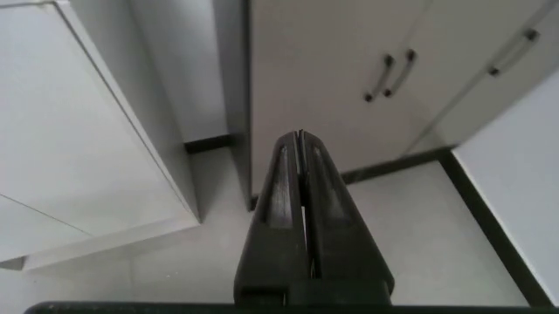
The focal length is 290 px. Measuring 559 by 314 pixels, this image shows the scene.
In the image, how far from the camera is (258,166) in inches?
30.23

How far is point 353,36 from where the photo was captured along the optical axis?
472mm

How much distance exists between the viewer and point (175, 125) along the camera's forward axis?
996mm

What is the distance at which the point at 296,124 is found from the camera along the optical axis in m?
0.65

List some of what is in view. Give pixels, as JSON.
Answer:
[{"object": "black cabinet", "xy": [332, 78]}]

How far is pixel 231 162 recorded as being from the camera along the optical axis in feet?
3.92
